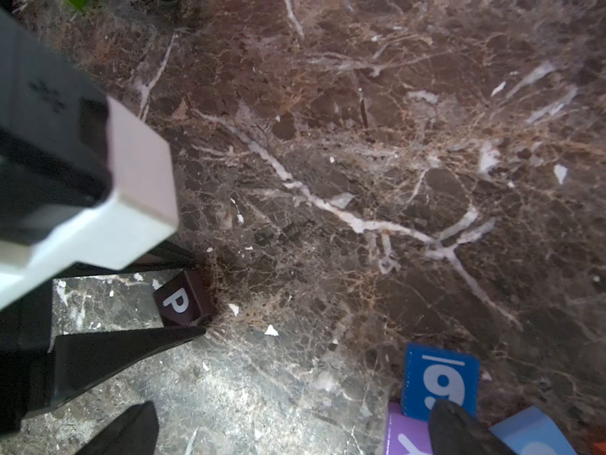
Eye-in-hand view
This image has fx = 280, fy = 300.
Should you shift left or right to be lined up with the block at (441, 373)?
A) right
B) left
A)
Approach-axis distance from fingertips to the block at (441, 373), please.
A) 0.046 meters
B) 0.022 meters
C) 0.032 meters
C)
